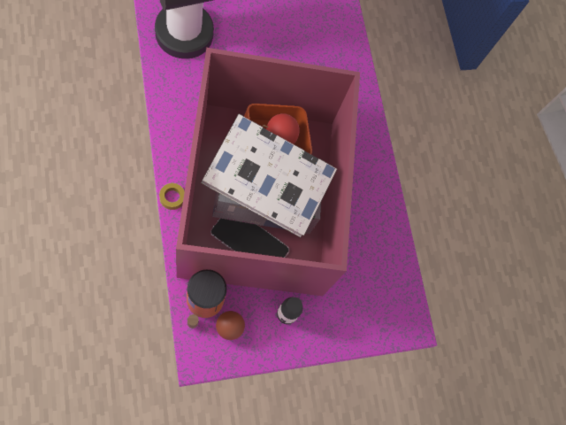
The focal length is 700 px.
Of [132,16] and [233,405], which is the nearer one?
[233,405]

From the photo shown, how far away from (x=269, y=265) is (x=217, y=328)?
19.7 cm

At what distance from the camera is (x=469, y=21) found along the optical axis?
245.4 cm

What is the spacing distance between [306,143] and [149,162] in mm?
1016

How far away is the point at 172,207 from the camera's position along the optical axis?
1436 mm

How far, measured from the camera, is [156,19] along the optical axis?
1.546m

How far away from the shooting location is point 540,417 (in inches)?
86.75

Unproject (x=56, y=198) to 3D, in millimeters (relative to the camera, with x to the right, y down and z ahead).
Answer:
(-716, -43, 2207)

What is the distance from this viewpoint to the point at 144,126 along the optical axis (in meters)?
2.326

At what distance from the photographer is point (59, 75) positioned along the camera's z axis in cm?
234.0

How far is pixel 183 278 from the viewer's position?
1407 millimetres

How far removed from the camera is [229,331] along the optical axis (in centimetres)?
133.6

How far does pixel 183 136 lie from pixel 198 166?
75 millimetres

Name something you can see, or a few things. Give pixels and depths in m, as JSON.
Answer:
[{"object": "phone", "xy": [248, 238], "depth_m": 1.441}, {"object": "can", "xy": [206, 293], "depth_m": 1.294}]

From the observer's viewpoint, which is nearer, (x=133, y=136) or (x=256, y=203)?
(x=256, y=203)

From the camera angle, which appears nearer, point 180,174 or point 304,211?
point 304,211

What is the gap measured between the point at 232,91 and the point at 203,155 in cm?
14.8

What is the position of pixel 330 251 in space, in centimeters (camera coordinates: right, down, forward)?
(9.2, 7.7, 136.3)
